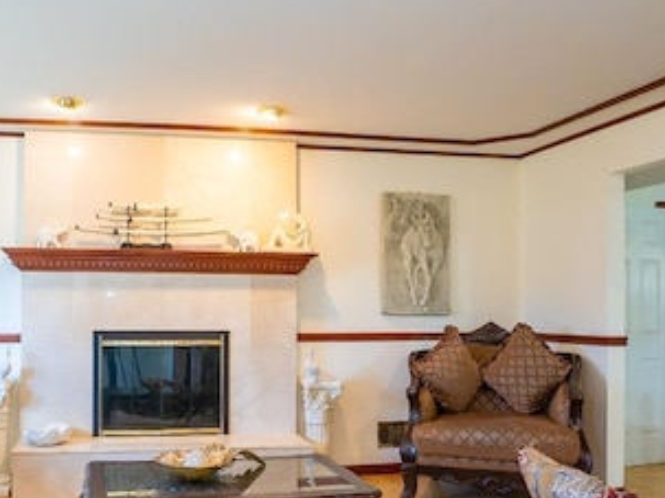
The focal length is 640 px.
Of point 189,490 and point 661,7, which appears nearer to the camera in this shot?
point 189,490

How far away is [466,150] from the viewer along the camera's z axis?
199 inches

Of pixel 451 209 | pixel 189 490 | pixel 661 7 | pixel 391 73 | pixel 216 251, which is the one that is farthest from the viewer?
pixel 451 209

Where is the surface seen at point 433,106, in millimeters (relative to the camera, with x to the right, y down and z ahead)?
(567, -843, 4091)

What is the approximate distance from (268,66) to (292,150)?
1.32 metres

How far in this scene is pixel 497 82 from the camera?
374 centimetres

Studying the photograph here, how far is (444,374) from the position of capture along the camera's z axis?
4.26 meters

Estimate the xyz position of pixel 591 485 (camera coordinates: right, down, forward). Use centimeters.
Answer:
(59, 56, 159)

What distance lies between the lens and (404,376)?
15.8 feet

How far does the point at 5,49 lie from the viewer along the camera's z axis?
2871mm

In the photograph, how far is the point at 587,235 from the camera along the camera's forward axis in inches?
180

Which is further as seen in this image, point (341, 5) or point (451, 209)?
point (451, 209)

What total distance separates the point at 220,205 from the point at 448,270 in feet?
5.87

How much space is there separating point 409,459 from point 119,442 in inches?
70.9

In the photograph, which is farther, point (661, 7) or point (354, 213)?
point (354, 213)

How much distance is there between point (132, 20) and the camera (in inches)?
106

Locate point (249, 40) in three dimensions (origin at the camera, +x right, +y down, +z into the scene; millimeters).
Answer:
(-397, -944, 2965)

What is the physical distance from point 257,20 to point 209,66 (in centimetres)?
56

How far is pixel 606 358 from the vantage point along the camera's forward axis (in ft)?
14.4

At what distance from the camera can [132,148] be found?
4.21 metres

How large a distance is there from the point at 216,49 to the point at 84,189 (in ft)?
5.25

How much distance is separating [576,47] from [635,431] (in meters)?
3.34

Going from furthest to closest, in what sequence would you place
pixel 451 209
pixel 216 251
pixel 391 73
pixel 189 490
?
1. pixel 451 209
2. pixel 216 251
3. pixel 391 73
4. pixel 189 490
